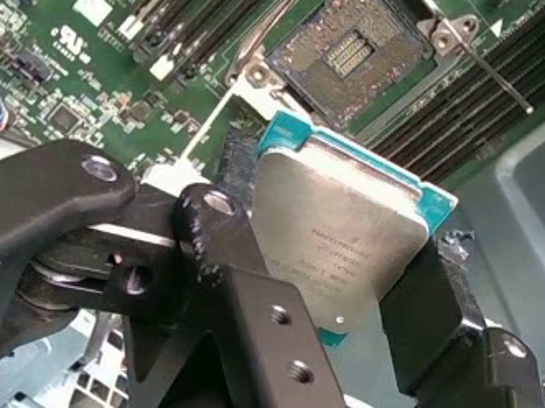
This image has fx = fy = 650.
Tell me which of point (63, 296) and point (336, 142) is more distant from the lens.
A) point (63, 296)
B) point (336, 142)
Answer: B) point (336, 142)
How long would a straight line from point (336, 142) to point (97, 66) be?
A) 387 mm
B) 105 mm
C) 202 mm
Answer: C) 202 mm
checking depth order, point (539, 259) or point (97, 66) nearer the camera?
A) point (97, 66)
B) point (539, 259)
Answer: B) point (539, 259)
Check whether the distance from the camera to point (234, 23) is below 600 mm.
A) No
B) Yes
Answer: B) Yes
What's the distance to point (460, 178) from the camera position?
A) 595 mm
B) 333 mm
Answer: B) 333 mm
how far between point (91, 352) and point (539, 259)
A) 366 mm
B) 112 mm
C) 202 mm
Answer: C) 202 mm
